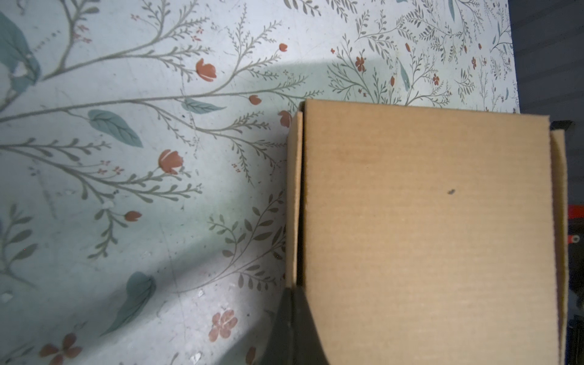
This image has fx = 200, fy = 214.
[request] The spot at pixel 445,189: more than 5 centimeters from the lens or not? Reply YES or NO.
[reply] YES
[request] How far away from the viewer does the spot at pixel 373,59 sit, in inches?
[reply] 7.6 inches
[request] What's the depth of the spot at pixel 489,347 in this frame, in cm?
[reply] 10.3 centimeters
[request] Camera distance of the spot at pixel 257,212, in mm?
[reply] 133 millimeters
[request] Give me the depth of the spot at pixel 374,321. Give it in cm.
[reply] 9.1 centimeters
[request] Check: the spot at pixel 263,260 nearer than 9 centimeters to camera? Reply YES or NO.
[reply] NO
